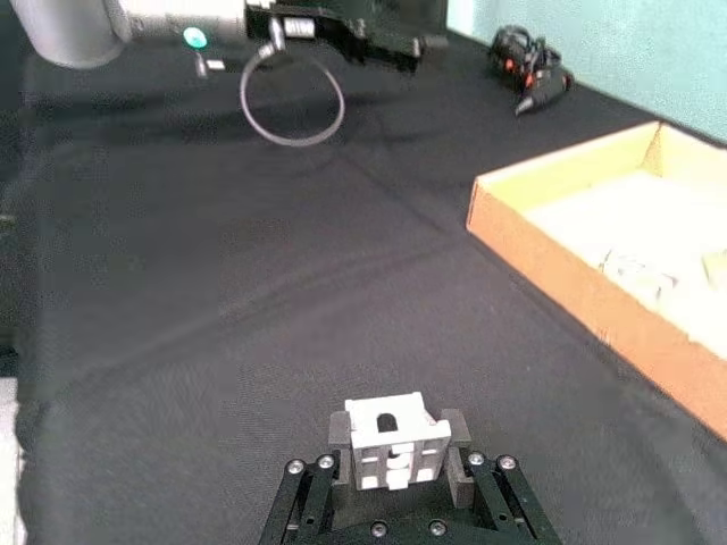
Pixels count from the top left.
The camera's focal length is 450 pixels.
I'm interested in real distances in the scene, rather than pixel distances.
1. Next, the distance between the spot at (138, 43) and the spot at (353, 387). No need to be exact.
Approximately 283 millimeters
2. How far into the scene is the spot at (156, 520), counting from the camera? No need to be exact.
Approximately 180 millimeters
3. In this image, which is closer: the spot at (138, 43) or the spot at (353, 387)?
The spot at (353, 387)
4. Estimate the distance from the camera to the spot at (590, 283). No need to be exact.
Approximately 244 millimeters
5. What distance separates the spot at (77, 168) from the camera? No need to be exact.
Approximately 366 millimeters
6. which is nearer, the spot at (445, 187) or the spot at (98, 409)
The spot at (98, 409)
